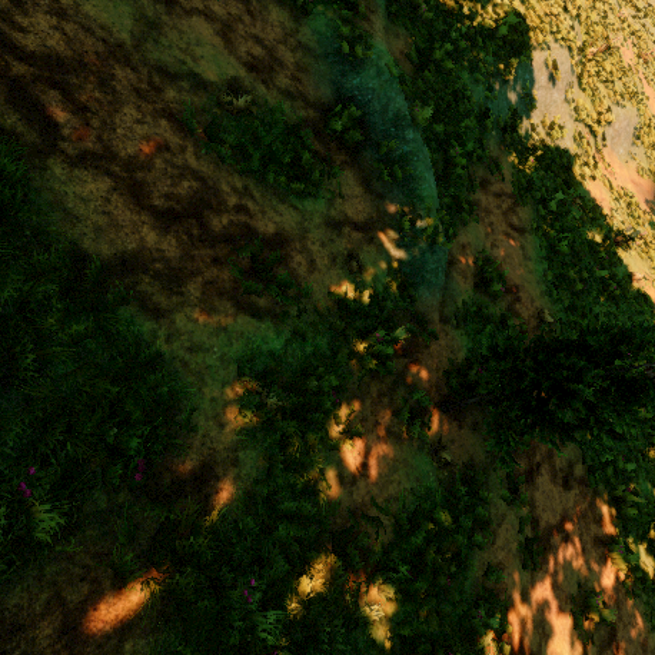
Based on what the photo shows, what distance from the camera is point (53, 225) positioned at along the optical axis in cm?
390

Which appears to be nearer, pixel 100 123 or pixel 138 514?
pixel 138 514

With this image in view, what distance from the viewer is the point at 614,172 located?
51.1 feet

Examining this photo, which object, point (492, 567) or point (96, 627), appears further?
point (492, 567)

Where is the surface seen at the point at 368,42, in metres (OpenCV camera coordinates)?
(0.72, -5.11, 7.79)

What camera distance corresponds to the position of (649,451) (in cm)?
1165

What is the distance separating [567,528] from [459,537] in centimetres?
352

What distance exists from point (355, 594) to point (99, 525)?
3.19m

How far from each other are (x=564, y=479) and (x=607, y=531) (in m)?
1.65

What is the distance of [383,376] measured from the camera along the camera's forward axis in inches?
276

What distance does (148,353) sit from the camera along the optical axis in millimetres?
4256

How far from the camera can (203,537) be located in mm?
4370

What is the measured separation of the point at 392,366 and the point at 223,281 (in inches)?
121

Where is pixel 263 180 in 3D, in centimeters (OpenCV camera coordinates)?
(-85, -196, 591)

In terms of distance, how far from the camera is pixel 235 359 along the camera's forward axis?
5.04 metres

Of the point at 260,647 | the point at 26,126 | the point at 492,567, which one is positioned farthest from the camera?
the point at 492,567

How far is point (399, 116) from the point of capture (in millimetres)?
7861

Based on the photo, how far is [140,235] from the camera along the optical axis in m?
4.53

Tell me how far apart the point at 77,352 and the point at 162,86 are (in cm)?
334

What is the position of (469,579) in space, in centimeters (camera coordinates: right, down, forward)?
(203, 358, 693)

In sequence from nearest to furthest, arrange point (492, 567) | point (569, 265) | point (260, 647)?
point (260, 647) < point (492, 567) < point (569, 265)

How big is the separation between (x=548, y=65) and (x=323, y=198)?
10.4 m

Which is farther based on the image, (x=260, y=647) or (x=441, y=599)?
(x=441, y=599)
